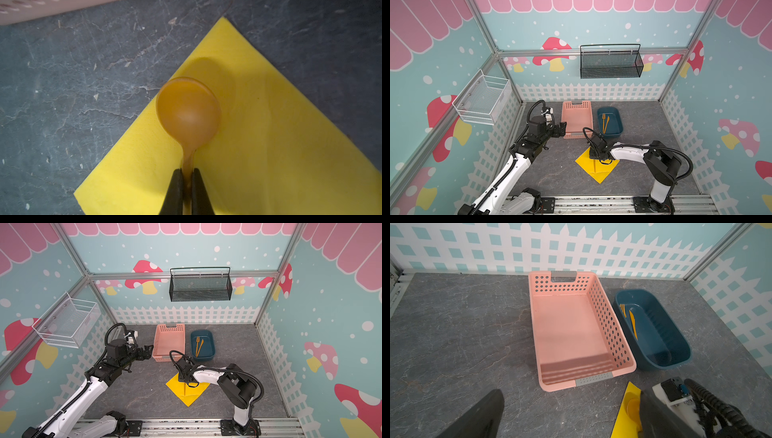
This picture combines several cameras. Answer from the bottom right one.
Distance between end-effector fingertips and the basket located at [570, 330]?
32.4 cm.
